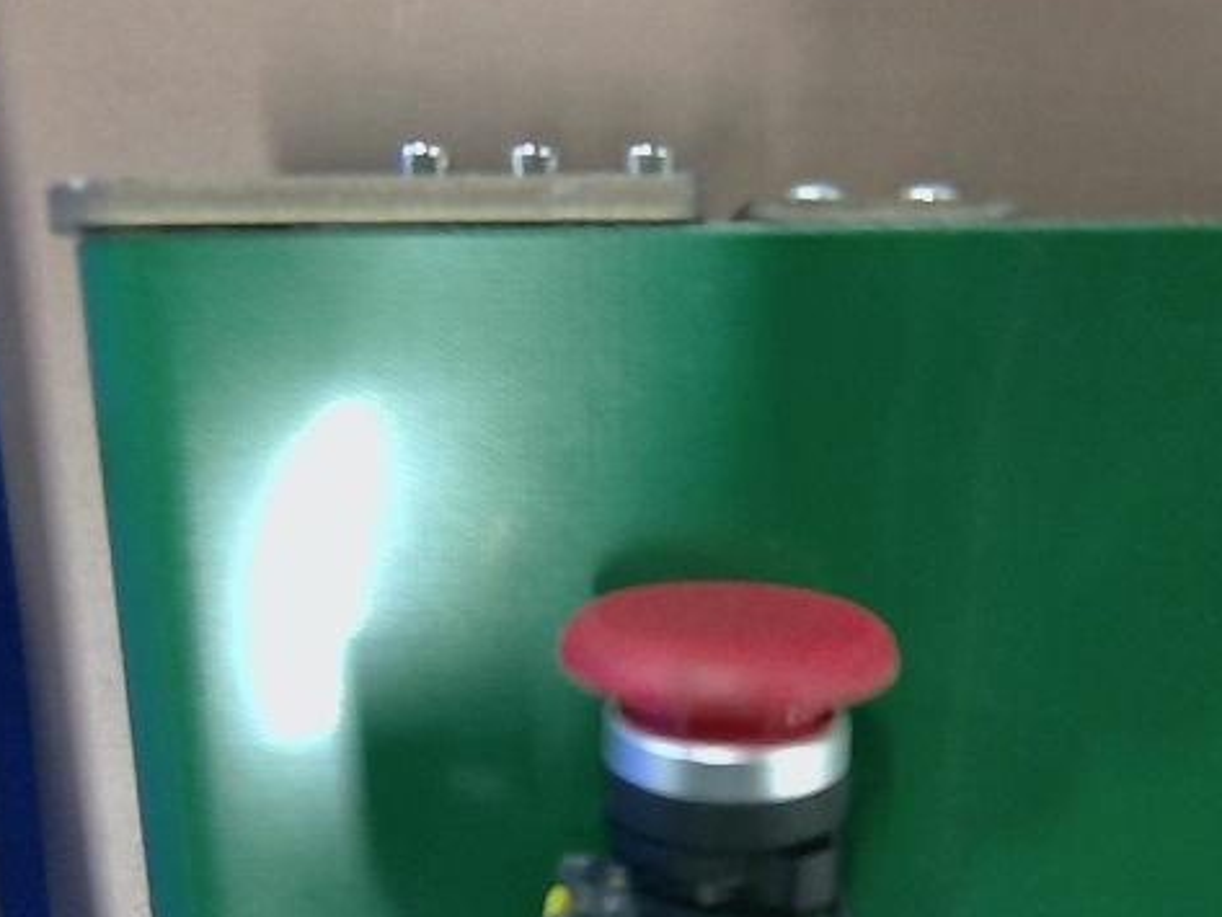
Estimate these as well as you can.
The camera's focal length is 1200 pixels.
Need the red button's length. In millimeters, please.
43 millimeters.

